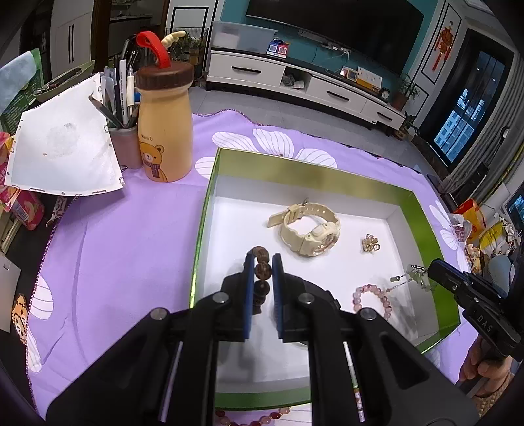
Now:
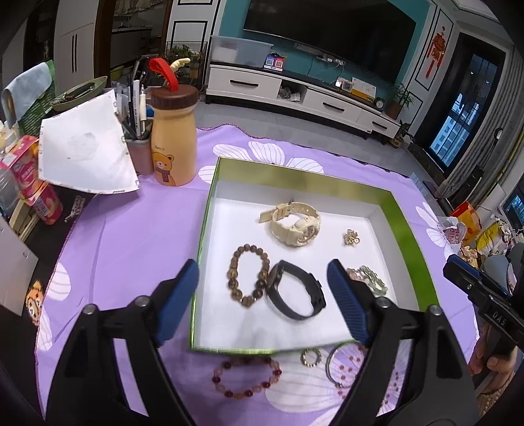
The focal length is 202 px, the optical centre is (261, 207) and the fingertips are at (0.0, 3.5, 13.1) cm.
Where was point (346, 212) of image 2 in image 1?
[363, 213]
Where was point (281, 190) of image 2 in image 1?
[292, 188]
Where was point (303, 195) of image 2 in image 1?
[316, 193]
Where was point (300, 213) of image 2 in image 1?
[315, 215]
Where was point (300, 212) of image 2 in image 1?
[314, 214]
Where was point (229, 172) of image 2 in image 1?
[231, 166]
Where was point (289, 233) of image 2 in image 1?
[304, 242]
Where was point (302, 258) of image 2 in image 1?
[317, 270]
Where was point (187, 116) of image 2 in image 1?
[180, 97]
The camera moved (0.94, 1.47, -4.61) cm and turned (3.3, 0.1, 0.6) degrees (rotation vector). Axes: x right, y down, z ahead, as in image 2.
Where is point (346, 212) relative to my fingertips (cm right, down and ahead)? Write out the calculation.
Match in image 1: (363, 213)
Lens distortion: too large to triangulate
Estimated depth ≈ 31.7 cm
Right of the camera ≈ 14.3 cm
Down from the camera ≈ 0.9 cm
From the fingertips = (right, down, depth) - fingertips = (14.3, 0.9, 31.7) - (0.0, 3.5, 13.1) = (14.3, -2.6, 18.6) cm
Between the fingers? no
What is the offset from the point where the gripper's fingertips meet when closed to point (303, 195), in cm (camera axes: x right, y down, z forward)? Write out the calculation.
Match in image 1: (316, 193)
Lens distortion: too large to triangulate
Estimated depth ≈ 28.4 cm
Right of the camera = (x - centre x) · depth / focal length = (303 - 261) · 28.4 / 202 = 5.9 cm
Down from the camera = (y - centre y) · depth / focal length = (195 - 207) · 28.4 / 202 = -1.7 cm
From the fingertips = (right, down, depth) - fingertips = (5.9, -1.7, 28.4) - (0.0, 3.5, 13.1) = (5.9, -5.2, 15.3) cm
Between the fingers? no
